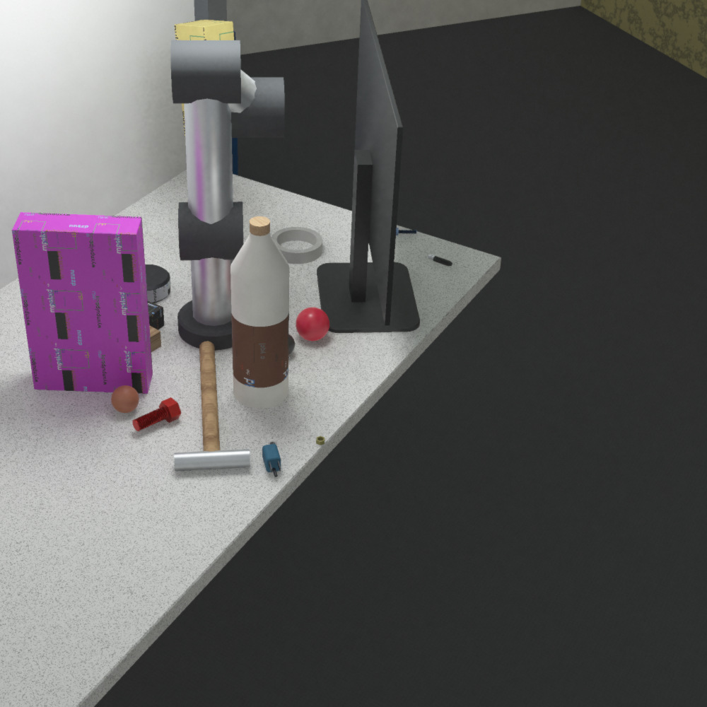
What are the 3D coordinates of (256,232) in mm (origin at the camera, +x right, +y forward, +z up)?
(-141, 1782, 176)

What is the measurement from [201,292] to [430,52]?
3.548 meters

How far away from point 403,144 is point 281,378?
9.116 feet

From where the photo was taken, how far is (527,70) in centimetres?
518.6

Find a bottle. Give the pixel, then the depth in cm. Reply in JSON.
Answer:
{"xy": [260, 319], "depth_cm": 183.5}

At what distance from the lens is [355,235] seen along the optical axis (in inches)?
82.40

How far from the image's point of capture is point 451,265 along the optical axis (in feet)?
7.552

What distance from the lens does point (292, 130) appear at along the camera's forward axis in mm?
4621

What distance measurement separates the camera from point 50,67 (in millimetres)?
2112

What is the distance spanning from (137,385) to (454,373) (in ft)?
5.191

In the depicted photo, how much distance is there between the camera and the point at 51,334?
1885 millimetres

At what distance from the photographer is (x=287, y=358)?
1917mm

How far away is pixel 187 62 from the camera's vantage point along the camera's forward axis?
1.804 metres

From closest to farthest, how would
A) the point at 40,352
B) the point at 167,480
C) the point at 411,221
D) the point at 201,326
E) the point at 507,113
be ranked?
the point at 167,480 → the point at 40,352 → the point at 201,326 → the point at 411,221 → the point at 507,113

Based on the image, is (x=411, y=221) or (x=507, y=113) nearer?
(x=411, y=221)

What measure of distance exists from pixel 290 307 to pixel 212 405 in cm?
33.8

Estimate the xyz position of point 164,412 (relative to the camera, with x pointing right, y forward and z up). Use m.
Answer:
(-0.290, 1.880, -0.091)

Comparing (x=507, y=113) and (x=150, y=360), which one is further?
(x=507, y=113)
